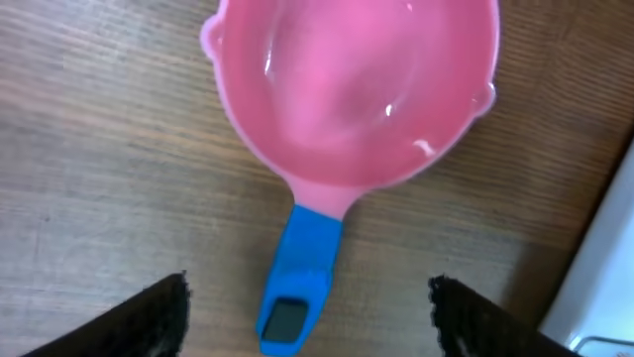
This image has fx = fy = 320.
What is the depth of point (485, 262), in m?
0.15
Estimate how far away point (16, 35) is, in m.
0.11
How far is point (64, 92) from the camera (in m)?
0.11
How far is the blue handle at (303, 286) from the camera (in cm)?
12.2
